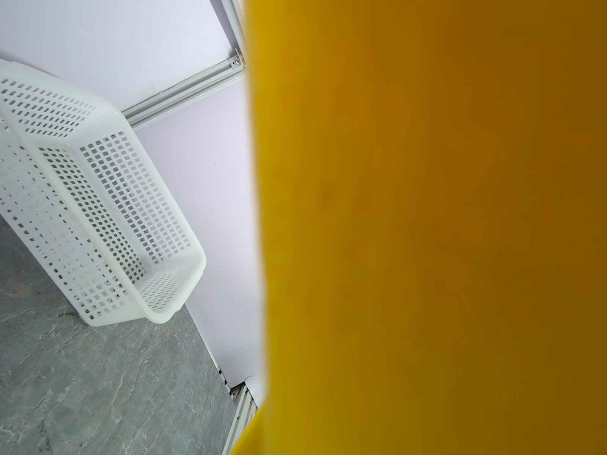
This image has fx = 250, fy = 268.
What depth would a depth sensor at the camera report for the point at (203,129)? A rough figure will do. Spell it out. Answer: Sixty-nine centimetres.
The point at (146,313): less than 80 centimetres from camera? Answer: Yes.
From this vantage point, how far off is the point at (61,424)? A rough figure will do. Spell it out. Answer: Thirty centimetres.
Give me the difference in range between the point at (216,23) and the point at (72,220), the first being farther. A rough figure will do. Spell it out. Answer: Twenty-two centimetres.
Is the point at (57,111) or is the point at (327,438) the farther one from the camera? Answer: The point at (57,111).
